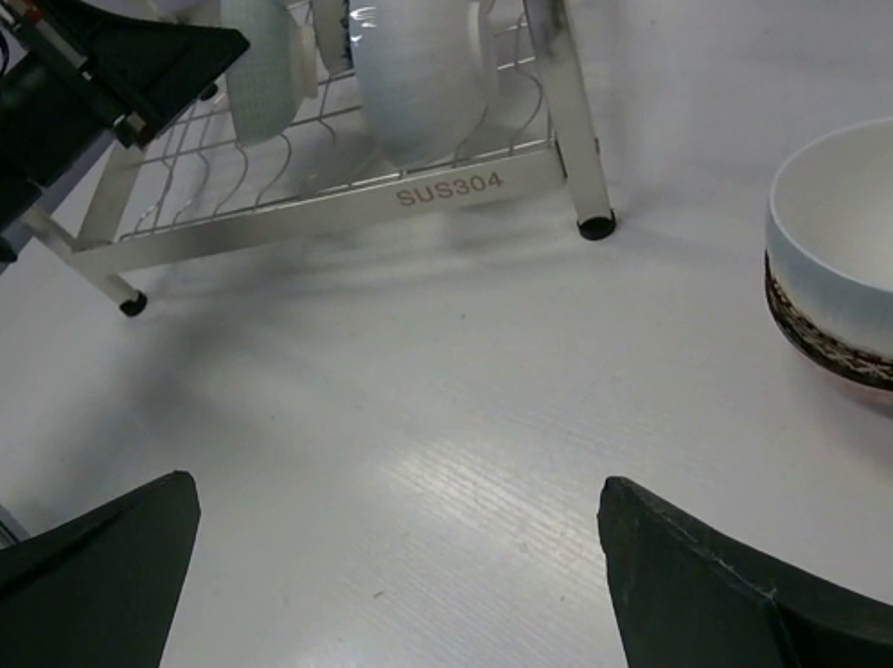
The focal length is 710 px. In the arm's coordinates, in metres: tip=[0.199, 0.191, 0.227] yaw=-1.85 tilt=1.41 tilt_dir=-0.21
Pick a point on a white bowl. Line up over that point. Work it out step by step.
White bowl: at (423, 35)
Going straight down, the gripper lands at: (600, 664)
Gap right in the image ≈ -0.032 m
Gap up in the image ≈ 0.309 m
Image right, in the arm's axes = (cos(yaw), sin(yaw)) = (cos(-1.85), sin(-1.85)) = (-0.276, -0.961)
Image up, in the arm's axes = (-sin(yaw), cos(yaw)) = (0.961, -0.276)
Move = gap right × image right + gap up × image up = -0.032 × (-0.276, -0.961) + 0.309 × (0.961, -0.276) = (0.306, -0.055) m
Target = tip + move = (0.199, 0.191) + (0.306, -0.055) = (0.505, 0.136) m
Distance to move = √(0.306² + (-0.055)²) = 0.311 m
Lined up before the move (within 0.02 m)? 0.311 ≥ 0.02, so no
